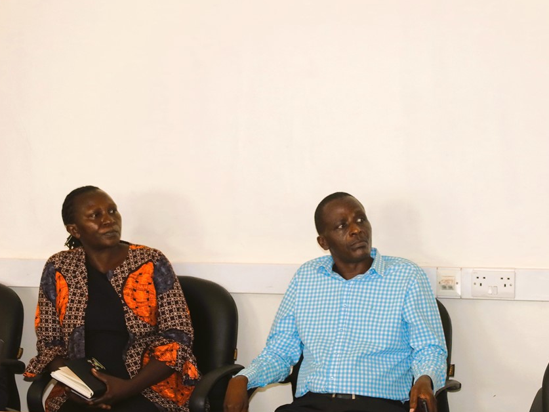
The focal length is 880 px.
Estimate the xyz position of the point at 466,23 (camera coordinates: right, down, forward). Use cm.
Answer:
(74, -70, 334)

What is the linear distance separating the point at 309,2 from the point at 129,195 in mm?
1134

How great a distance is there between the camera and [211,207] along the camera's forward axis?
3.72 meters

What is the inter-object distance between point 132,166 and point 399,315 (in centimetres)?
141

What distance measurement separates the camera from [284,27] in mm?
3598

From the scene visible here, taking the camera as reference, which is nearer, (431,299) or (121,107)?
(431,299)

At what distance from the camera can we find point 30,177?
4.00 m

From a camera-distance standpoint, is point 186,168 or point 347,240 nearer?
point 347,240

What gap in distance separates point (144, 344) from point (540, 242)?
1.55 m

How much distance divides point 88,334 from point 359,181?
1.22 metres

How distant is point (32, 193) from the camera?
13.1 feet

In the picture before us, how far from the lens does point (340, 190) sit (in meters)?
3.53

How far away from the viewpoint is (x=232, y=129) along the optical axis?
368 centimetres

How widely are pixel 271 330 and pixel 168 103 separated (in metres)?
1.09

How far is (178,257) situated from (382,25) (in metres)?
1.30

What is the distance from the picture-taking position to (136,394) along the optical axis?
129 inches

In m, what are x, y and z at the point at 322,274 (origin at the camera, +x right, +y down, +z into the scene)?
(0.18, 0.25, 3.25)

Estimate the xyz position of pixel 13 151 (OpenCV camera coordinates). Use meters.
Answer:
(-1.17, -0.25, 4.02)

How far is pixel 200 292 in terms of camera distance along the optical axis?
3464 millimetres

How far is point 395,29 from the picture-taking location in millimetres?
3437
